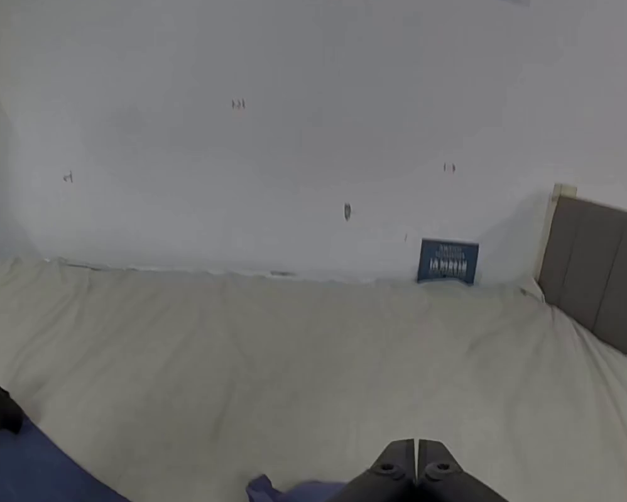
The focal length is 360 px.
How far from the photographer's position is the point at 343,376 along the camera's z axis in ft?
1.687

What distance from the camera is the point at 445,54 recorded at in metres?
0.866

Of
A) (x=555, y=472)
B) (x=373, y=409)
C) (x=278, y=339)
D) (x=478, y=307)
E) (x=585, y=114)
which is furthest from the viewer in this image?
(x=585, y=114)

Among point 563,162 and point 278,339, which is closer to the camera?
point 278,339

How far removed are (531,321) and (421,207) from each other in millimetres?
453

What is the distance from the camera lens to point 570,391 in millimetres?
410

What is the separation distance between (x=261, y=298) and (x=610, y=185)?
1.120m

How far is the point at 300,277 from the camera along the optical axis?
103.0cm

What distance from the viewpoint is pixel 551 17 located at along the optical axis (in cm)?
77.7

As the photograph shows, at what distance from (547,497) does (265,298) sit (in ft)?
2.235

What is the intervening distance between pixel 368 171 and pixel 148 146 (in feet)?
2.205

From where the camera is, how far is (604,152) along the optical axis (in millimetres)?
847

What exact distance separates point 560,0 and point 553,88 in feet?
1.038

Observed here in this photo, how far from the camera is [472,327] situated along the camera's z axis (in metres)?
0.660

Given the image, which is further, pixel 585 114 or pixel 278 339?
pixel 585 114

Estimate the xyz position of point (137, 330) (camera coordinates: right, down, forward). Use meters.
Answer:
(-0.347, 0.139, 0.642)

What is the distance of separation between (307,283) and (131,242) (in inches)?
24.20

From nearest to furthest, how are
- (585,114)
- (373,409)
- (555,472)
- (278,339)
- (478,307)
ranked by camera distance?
(555,472) → (373,409) → (278,339) → (478,307) → (585,114)

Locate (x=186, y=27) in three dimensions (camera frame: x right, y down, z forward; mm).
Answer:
(-423, -657, 926)

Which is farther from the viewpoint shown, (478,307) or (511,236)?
(511,236)

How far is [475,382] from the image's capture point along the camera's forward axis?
472 millimetres

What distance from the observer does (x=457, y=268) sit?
3.295 ft

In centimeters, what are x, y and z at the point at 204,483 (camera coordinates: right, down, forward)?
(-13.3, 23.6, 32.4)
